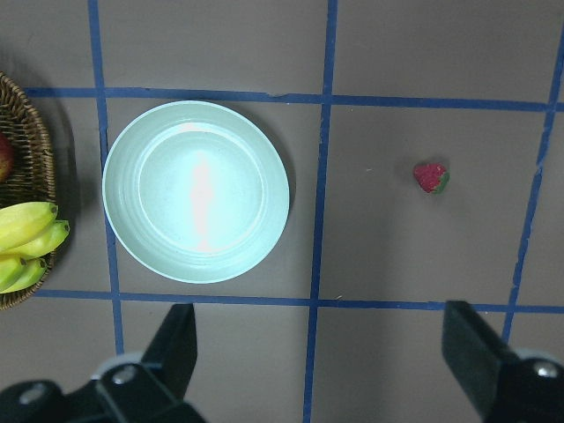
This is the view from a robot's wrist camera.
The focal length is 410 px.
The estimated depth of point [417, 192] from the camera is 0.46 m.
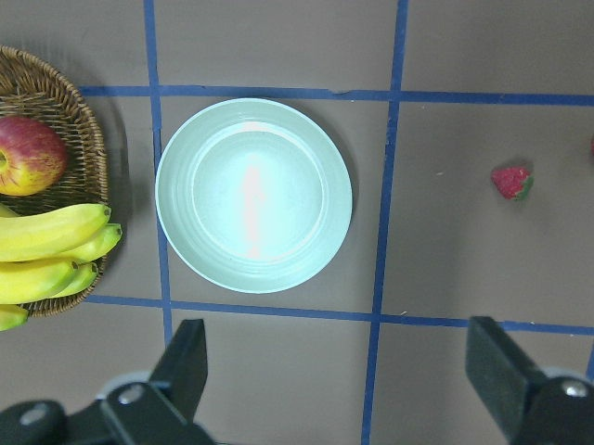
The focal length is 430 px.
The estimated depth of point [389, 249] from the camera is 0.46 m.
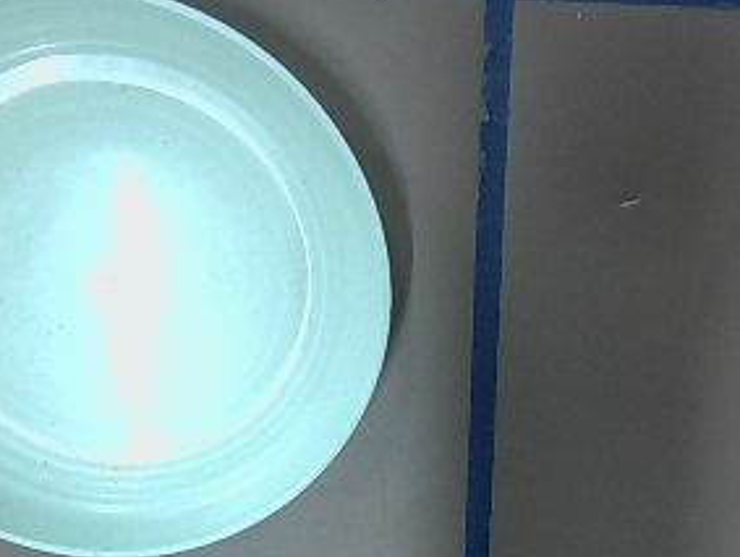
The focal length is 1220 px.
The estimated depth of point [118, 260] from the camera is 0.45 m.
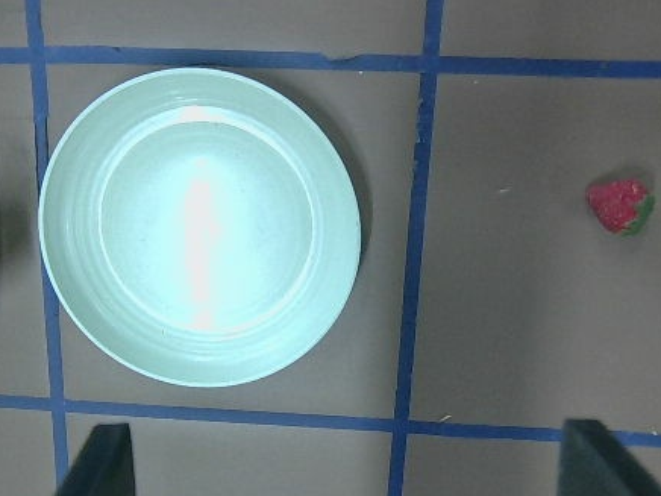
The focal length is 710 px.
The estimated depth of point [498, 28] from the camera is 0.42 m.
